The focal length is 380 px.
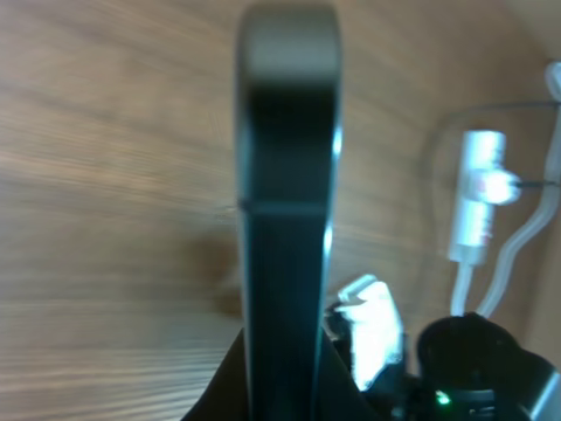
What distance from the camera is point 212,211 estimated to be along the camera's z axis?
0.335 meters

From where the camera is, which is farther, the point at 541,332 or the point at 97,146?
the point at 541,332

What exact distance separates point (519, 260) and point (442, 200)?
1.105 feet

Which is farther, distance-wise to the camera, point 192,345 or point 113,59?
point 192,345

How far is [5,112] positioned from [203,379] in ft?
0.890

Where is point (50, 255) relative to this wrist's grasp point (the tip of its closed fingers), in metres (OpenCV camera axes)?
(-0.161, -0.002, 0.170)

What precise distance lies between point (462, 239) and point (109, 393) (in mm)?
514

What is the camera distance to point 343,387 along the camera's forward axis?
6.3 cm

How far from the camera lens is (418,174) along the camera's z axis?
0.510m

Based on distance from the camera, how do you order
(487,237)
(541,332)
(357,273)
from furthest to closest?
(541,332) > (487,237) > (357,273)

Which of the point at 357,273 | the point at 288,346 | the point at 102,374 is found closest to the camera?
the point at 288,346

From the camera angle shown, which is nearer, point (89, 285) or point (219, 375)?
point (219, 375)

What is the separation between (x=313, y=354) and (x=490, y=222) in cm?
69.7

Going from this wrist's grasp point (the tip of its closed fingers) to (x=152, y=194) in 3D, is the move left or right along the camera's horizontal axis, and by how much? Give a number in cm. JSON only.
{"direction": "left", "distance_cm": 10.1}

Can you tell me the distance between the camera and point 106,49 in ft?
0.876

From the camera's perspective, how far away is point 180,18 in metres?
0.294

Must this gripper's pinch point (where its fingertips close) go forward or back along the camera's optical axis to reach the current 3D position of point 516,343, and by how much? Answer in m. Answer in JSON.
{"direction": "forward", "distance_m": 0.117}

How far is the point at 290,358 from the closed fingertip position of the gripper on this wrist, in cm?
3.5

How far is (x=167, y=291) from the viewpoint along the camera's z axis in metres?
0.322

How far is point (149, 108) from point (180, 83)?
0.033m

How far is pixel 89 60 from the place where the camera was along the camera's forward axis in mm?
262

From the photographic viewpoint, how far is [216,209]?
0.337m

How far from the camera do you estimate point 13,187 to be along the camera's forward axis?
9.72 inches

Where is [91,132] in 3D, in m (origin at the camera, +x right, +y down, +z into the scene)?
(-0.134, -0.055, 0.269)

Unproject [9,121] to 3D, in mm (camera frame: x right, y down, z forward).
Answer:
(-173, -57, 240)

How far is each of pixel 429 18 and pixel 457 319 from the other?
0.397 m

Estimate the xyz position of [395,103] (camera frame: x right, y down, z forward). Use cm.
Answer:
(14.0, -13.0, 45.8)
